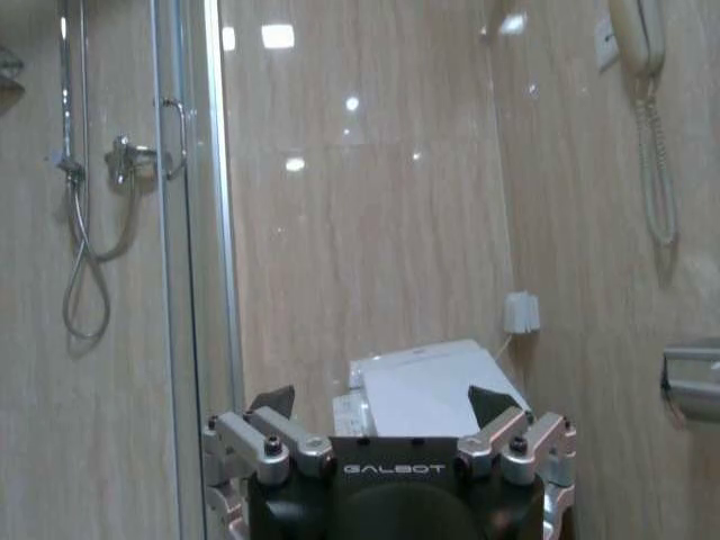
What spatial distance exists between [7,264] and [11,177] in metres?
0.227

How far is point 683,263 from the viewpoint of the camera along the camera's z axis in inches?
31.91

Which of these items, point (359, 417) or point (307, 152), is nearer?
point (359, 417)

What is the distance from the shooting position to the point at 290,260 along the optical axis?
1.379 metres

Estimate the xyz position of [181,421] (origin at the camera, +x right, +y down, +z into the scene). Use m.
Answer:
(-0.455, 0.274, 0.902)

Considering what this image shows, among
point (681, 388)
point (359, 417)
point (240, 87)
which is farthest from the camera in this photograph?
point (240, 87)

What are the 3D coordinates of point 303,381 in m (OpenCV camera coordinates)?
(-0.227, 0.297, 1.341)

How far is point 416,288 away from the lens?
4.731 feet

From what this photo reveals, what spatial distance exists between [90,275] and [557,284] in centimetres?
159.4

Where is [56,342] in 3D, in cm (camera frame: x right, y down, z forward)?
(-104.0, 17.6, 122.6)

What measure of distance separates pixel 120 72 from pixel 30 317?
0.712m

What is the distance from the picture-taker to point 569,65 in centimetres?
111.1

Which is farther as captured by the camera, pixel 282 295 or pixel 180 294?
pixel 282 295

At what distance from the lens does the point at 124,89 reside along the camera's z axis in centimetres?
134.0

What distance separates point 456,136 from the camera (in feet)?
4.991

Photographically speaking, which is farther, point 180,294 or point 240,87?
point 240,87

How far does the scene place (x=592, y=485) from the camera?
44.46 inches

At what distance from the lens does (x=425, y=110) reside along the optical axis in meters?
1.512

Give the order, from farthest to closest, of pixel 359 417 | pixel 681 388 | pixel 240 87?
pixel 240 87, pixel 359 417, pixel 681 388

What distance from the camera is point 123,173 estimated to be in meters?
1.282

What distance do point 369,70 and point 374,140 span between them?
0.220 metres

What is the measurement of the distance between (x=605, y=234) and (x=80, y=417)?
66.56 inches

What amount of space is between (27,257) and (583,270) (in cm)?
181.0
